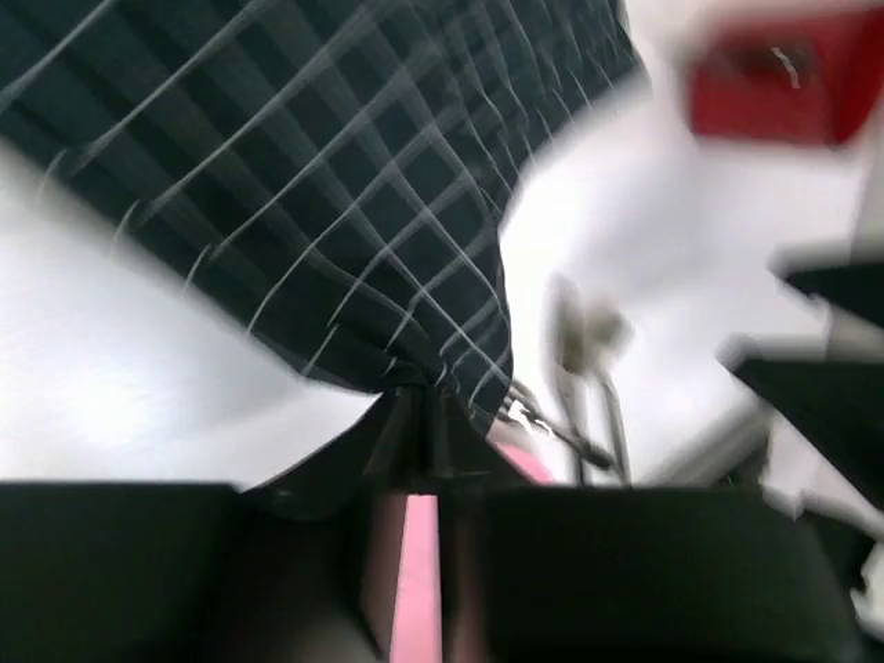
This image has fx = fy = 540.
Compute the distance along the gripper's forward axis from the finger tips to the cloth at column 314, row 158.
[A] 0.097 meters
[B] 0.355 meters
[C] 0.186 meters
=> [A] 0.097 meters
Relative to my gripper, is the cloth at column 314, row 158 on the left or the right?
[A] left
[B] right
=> [A] left
